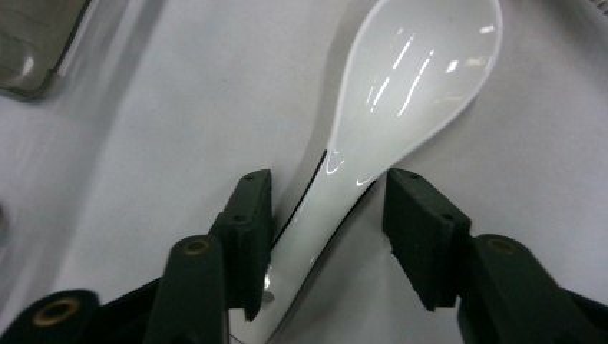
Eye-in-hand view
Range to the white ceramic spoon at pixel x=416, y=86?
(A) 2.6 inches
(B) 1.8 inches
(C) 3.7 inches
(C) 3.7 inches

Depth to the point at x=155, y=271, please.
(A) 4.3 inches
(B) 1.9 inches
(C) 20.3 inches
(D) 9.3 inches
(A) 4.3 inches

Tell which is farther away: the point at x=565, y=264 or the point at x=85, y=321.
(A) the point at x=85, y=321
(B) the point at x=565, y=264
(B) the point at x=565, y=264

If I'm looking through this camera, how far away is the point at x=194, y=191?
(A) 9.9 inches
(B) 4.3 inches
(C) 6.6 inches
(B) 4.3 inches

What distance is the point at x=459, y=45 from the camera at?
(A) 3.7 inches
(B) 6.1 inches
(A) 3.7 inches

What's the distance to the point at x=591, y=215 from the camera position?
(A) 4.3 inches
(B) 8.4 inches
(A) 4.3 inches

